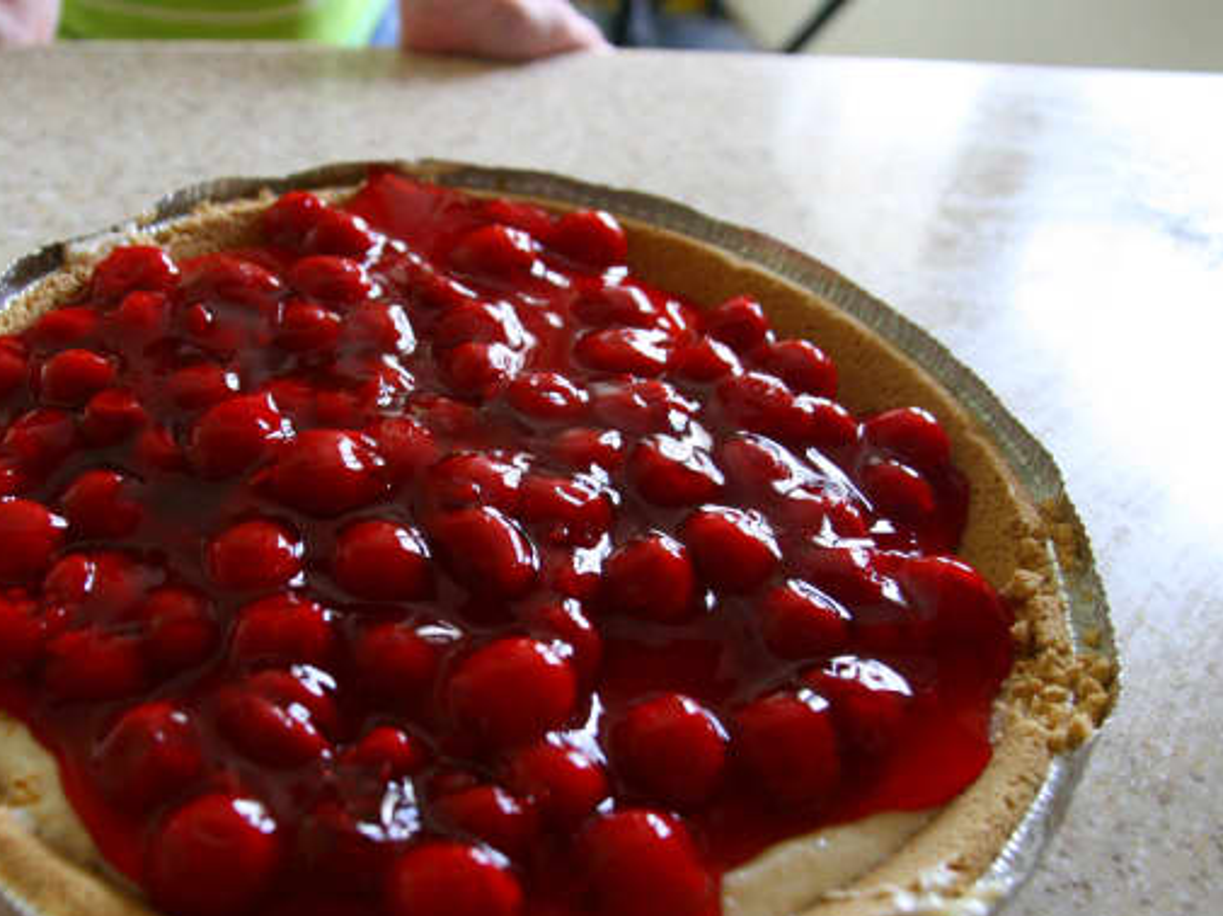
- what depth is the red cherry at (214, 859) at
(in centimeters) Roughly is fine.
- 26 centimeters
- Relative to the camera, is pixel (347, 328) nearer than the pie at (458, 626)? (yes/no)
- no
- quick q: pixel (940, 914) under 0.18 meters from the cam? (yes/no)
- no
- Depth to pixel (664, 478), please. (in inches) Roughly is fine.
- 13 inches
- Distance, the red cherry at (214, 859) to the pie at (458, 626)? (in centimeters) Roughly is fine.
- 6 centimeters
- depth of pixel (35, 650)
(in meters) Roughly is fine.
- 0.30 meters
